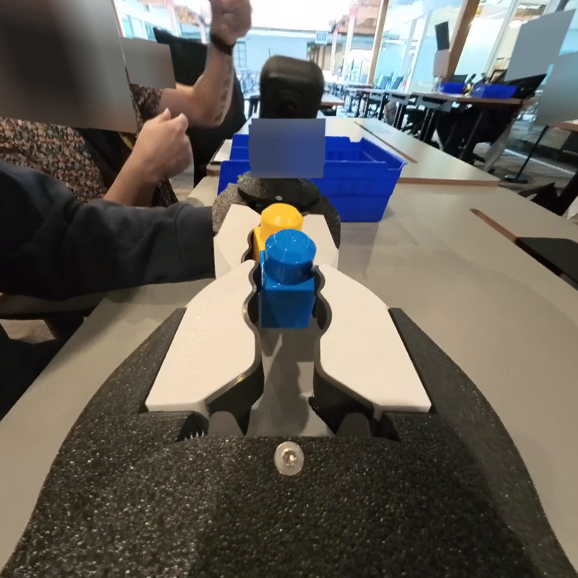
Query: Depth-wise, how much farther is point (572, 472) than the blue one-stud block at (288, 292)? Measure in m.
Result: I'd say 0.043m.
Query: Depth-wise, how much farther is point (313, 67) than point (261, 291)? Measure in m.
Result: I'd say 0.035m.
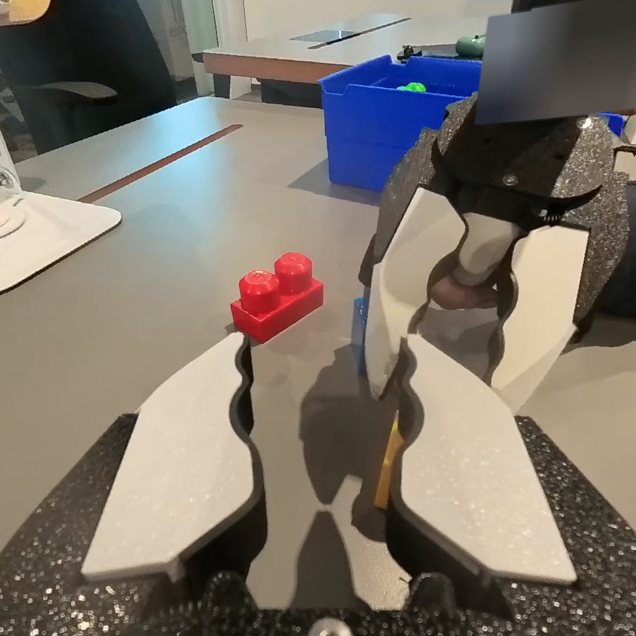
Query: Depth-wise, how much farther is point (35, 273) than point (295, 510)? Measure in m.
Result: I'd say 0.164m.
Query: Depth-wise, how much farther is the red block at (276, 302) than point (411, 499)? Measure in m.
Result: I'd say 0.205m.
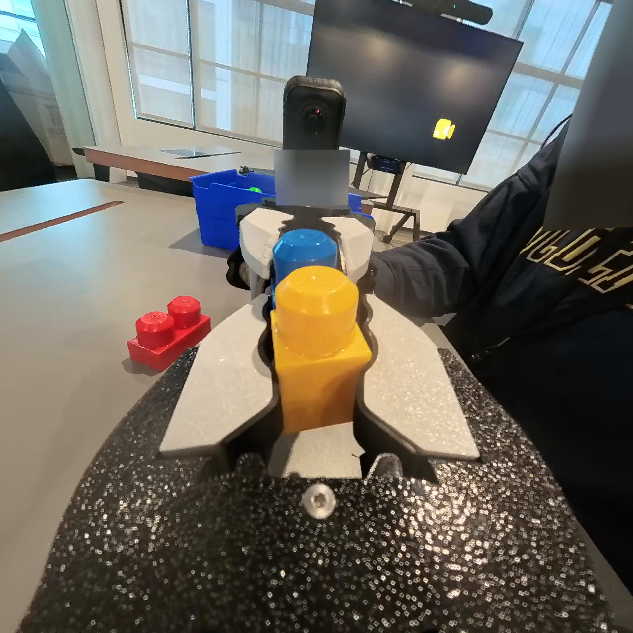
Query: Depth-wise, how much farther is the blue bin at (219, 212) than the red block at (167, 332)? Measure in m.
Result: I'd say 0.203m.
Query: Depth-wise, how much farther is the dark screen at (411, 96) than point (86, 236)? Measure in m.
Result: I'd say 1.827m.
